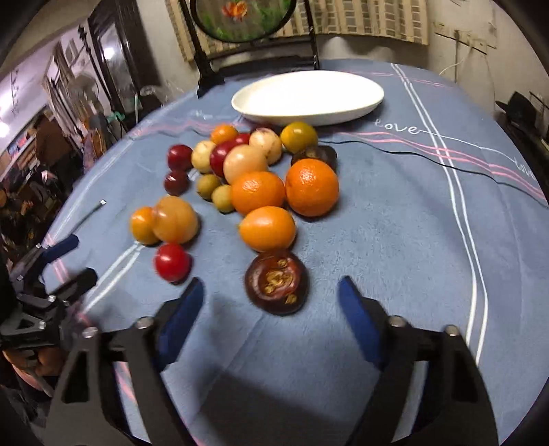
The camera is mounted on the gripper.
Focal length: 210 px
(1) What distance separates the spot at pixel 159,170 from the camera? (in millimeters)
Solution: Approx. 275 mm
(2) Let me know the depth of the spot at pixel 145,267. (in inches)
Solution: Approx. 6.8 in
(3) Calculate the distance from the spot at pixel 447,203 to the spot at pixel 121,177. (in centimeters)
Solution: Approx. 47.2 cm
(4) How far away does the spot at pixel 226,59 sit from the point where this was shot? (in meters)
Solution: Approx. 1.029 m
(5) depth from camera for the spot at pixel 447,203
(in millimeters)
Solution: Approx. 146 mm
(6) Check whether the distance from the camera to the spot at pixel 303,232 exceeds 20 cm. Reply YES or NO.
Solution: NO
